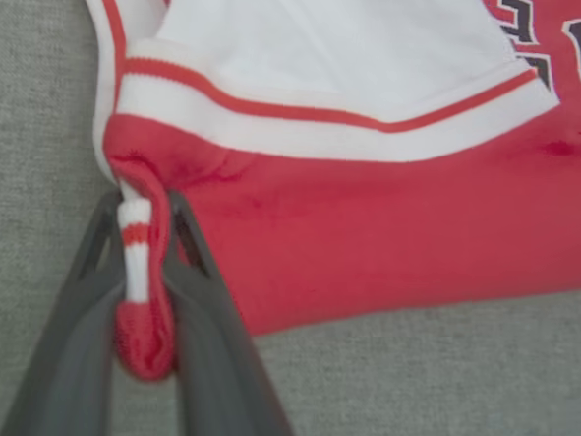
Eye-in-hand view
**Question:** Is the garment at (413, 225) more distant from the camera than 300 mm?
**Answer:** No.

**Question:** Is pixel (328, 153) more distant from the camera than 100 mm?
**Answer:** Yes.

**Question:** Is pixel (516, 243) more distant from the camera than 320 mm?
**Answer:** No.

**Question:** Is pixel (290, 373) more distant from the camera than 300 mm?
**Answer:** No.

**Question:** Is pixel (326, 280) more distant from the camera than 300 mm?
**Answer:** No.

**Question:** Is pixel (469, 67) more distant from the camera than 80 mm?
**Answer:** Yes.

